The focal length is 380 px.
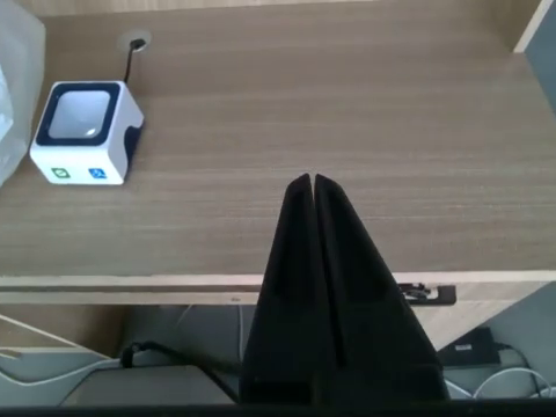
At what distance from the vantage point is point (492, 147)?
465 mm

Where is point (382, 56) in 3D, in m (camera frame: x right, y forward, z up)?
(0.155, 0.558, 0.226)

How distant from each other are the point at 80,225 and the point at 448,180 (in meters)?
0.42

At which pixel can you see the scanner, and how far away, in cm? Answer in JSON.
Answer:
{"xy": [83, 133], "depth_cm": 43.0}

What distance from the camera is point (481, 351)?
3.414 feet

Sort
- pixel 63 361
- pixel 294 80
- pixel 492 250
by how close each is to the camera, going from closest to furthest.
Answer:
pixel 492 250
pixel 294 80
pixel 63 361

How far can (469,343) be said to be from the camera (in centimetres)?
105.0

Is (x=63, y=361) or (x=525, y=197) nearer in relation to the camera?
(x=525, y=197)

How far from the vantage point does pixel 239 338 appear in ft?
3.30

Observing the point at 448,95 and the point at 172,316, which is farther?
the point at 172,316

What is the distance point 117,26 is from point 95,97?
24.5cm

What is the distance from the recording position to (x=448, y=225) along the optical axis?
41.2 cm

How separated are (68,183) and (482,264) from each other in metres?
0.47

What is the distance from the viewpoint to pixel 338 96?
51.2 centimetres

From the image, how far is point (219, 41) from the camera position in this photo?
588 millimetres

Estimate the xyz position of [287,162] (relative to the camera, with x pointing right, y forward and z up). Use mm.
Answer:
(12, 453, 55)

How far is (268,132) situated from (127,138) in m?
0.17

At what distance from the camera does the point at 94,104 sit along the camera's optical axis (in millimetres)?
449
